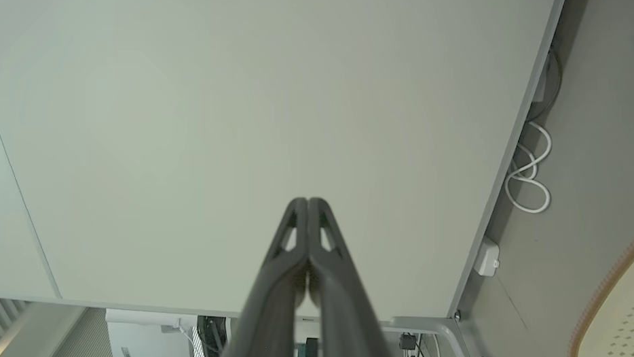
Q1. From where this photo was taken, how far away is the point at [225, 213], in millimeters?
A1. I'd say 820 mm.

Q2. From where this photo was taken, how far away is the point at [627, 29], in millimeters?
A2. I'd say 545 mm.

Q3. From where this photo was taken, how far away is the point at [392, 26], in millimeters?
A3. I'd say 637 mm.

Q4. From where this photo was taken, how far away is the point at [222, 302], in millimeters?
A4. I'd say 961 mm.

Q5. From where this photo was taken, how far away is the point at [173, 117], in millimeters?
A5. I'd say 710 mm.

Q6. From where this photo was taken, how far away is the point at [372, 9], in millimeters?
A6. I'd say 624 mm.

